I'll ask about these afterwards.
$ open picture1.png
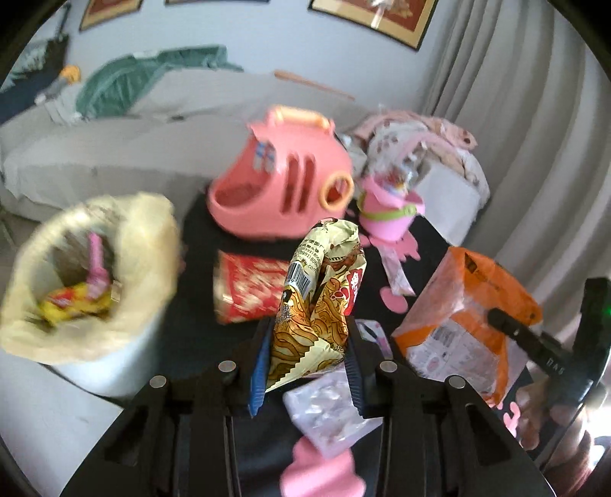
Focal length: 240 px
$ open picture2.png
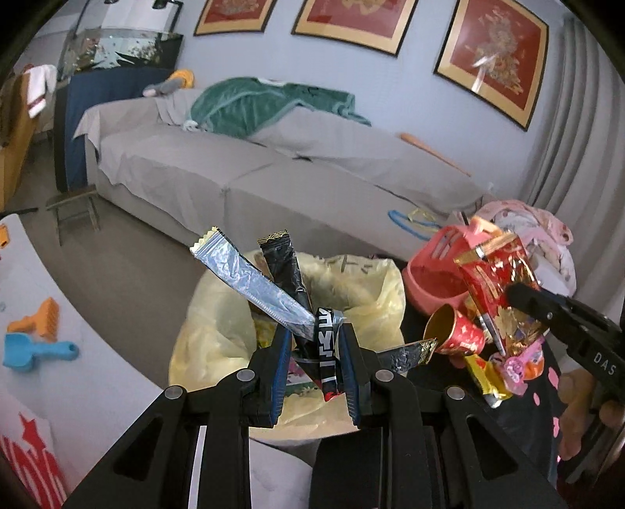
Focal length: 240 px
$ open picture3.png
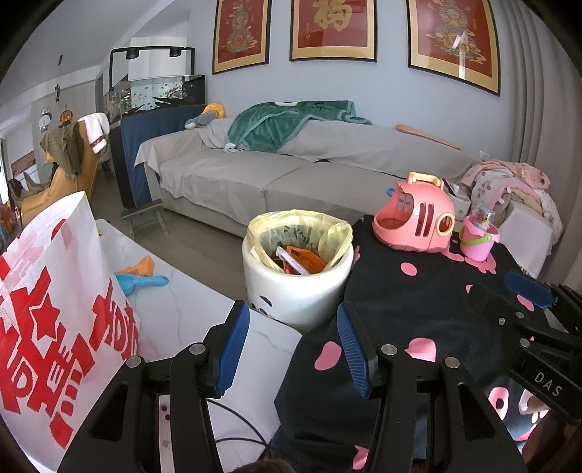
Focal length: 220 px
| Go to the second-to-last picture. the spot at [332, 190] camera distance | 91.2 cm |
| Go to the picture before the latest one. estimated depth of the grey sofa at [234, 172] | 82.2 cm |
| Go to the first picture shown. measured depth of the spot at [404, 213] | 34.7 cm |
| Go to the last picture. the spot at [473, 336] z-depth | 26.7 cm |
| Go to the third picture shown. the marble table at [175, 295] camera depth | 48.1 cm |
